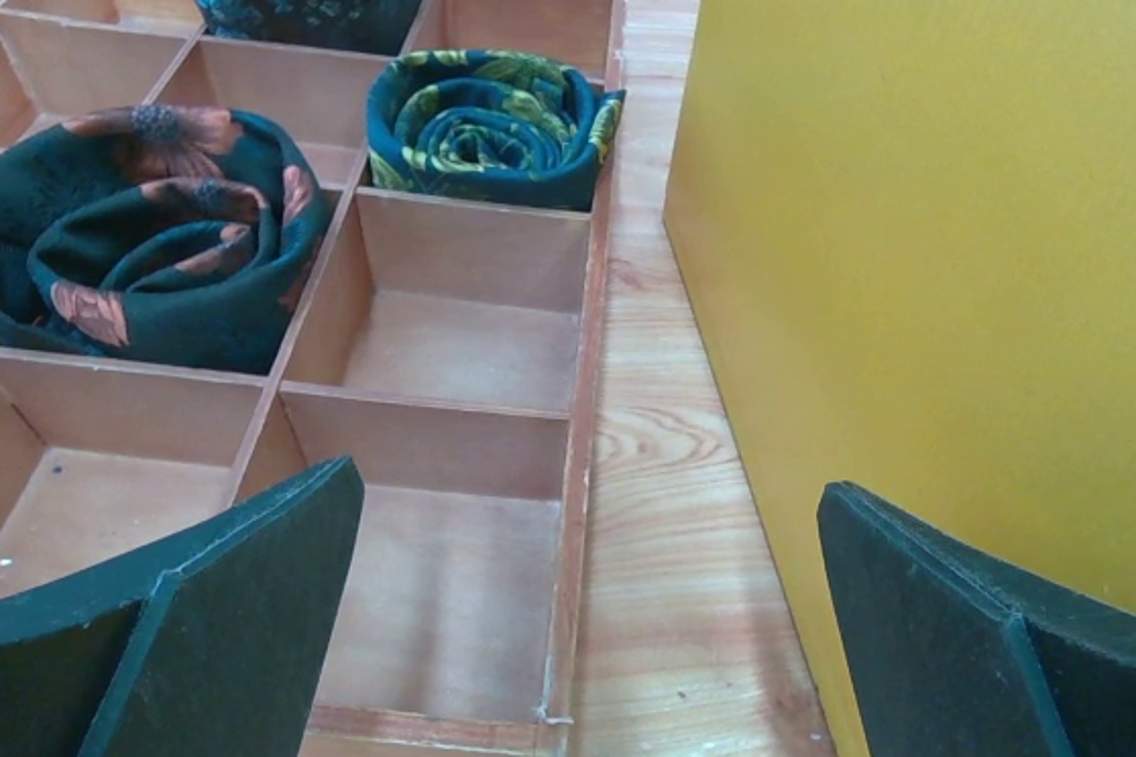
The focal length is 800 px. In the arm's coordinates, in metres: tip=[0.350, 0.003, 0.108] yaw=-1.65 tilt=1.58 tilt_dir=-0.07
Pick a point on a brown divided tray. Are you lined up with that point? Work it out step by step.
Brown divided tray: at (438, 361)
Where the gripper would land if lowered vertically: (576, 606)
Error right in the image ≈ -0.052 m
Error up in the image ≈ 0.109 m
Image right, in the arm's axes = (cos(yaw), sin(yaw)) = (cos(-1.65), sin(-1.65)) = (-0.079, -0.997)
Image up, in the arm's axes = (-sin(yaw), cos(yaw)) = (0.997, -0.079)
Move = error right × image right + error up × image up = -0.052 × (-0.079, -0.997) + 0.109 × (0.997, -0.079) = (0.113, 0.043) m
Goal = tip + move = (0.350, 0.003) + (0.113, 0.043) = (0.463, 0.046) m
Distance to move = √(0.113² + 0.043²) = 0.121 m
Lined up (within 0.02 m)? 0.121 ≥ 0.02, so no
